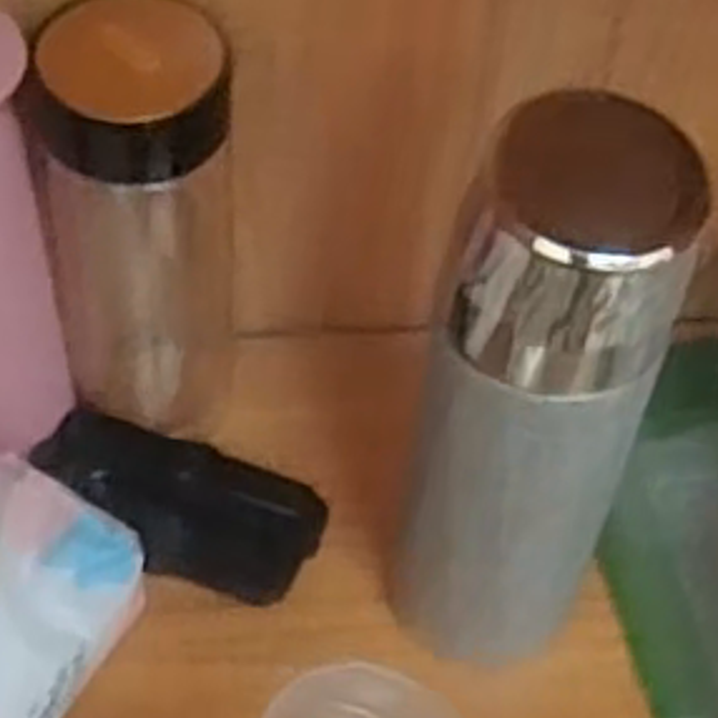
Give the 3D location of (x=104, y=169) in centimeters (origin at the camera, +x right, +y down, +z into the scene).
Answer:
(-8.3, -6.1, 49.0)

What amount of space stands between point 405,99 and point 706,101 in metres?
0.112

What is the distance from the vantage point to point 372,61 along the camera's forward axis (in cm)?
54.0

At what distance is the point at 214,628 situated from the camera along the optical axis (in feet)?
1.823

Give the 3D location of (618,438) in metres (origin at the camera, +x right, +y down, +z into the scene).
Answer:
(0.077, 0.024, 0.450)

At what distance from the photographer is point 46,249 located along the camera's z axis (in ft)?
1.747

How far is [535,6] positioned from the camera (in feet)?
1.727

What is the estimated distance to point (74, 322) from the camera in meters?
0.555

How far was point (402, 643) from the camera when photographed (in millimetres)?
557

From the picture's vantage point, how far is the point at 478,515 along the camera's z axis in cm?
47.4

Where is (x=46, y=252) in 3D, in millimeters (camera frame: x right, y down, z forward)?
(-111, -38, 534)

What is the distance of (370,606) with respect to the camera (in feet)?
1.860

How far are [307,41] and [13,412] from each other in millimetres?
175

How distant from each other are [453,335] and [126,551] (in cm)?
14.5

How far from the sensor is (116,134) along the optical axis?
1.583ft
